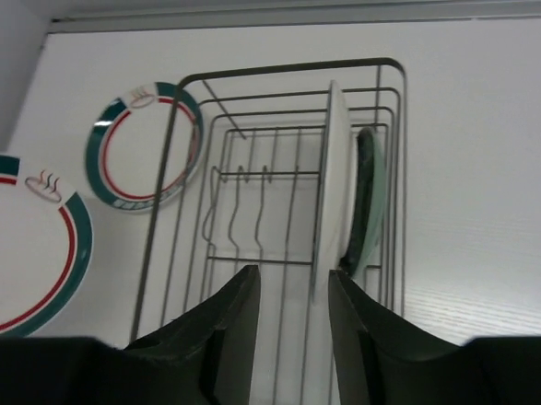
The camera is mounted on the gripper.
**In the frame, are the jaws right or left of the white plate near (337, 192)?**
left

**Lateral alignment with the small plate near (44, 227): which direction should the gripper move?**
left

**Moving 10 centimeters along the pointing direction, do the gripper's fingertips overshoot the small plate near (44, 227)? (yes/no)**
no

